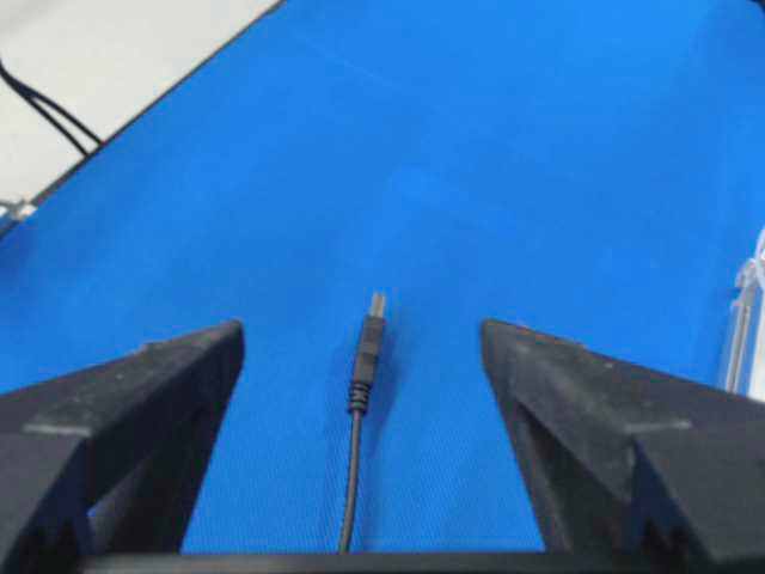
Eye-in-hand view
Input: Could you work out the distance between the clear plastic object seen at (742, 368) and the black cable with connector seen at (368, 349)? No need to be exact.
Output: Around 136 mm.
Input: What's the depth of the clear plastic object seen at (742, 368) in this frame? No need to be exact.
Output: Around 282 mm.
